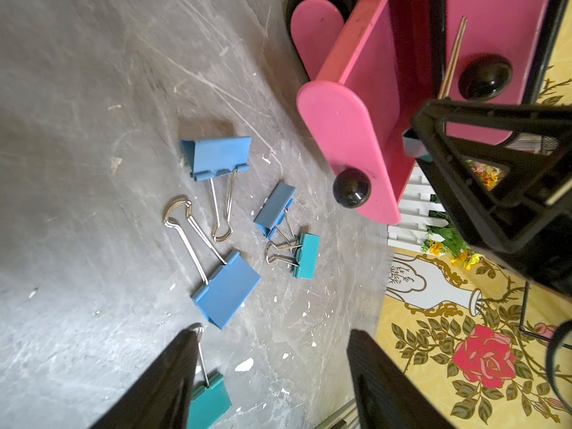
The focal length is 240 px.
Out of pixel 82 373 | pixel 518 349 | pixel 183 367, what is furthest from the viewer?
pixel 518 349

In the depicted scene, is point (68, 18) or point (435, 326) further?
point (435, 326)

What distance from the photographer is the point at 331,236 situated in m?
0.372

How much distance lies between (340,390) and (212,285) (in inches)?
18.07

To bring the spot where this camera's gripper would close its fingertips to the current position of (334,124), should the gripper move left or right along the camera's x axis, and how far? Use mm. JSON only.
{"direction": "right", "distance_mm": 40}

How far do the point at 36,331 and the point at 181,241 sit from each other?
84mm

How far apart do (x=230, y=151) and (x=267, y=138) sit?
6.4cm

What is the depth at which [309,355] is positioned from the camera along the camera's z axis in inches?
14.42

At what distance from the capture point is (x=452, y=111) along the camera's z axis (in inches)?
5.44

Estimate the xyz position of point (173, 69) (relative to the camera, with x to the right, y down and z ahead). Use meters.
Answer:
(-0.073, -0.088, 0.147)

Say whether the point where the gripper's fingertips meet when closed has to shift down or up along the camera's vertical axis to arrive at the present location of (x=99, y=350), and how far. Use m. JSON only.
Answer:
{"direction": "down", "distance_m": 0.028}

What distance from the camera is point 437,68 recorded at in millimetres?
210

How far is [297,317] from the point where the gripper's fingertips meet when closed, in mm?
242

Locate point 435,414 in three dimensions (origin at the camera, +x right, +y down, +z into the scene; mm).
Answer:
(36, 45, 62)

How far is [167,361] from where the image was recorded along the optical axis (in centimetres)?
7.3

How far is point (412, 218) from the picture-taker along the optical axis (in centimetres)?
58.4

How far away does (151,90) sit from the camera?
0.138m

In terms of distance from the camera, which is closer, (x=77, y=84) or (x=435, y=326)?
(x=77, y=84)

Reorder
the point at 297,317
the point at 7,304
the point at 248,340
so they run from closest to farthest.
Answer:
the point at 7,304, the point at 248,340, the point at 297,317

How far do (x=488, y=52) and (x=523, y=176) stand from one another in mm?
123

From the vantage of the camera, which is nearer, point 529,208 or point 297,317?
point 529,208

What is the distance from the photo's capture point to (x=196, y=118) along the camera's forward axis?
0.542 ft

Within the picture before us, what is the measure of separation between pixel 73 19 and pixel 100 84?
0.027 meters

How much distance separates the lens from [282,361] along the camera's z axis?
308 mm

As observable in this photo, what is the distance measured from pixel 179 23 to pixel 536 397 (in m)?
0.876

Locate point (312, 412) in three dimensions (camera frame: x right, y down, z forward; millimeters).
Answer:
(42, 308, 409)

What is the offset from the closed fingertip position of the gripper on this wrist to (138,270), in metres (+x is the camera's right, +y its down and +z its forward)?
(-0.088, -0.014, 0.052)
